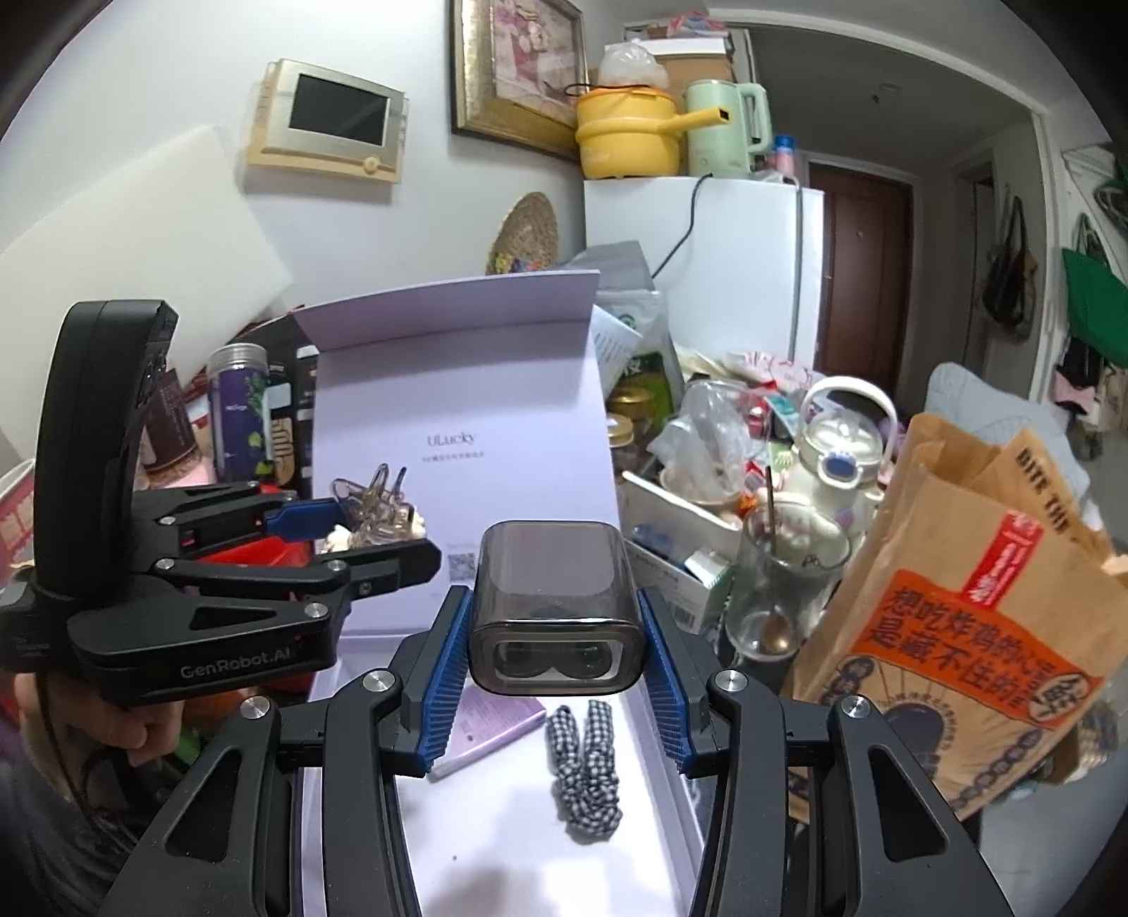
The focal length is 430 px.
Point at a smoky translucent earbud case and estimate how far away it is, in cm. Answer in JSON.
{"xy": [554, 599], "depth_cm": 10.4}
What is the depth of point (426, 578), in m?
0.164
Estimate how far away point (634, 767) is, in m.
0.237
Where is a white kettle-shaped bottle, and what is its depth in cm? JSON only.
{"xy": [840, 451], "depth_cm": 30.5}
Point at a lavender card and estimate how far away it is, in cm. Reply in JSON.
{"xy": [487, 731], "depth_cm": 25.2}
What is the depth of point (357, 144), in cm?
38.4
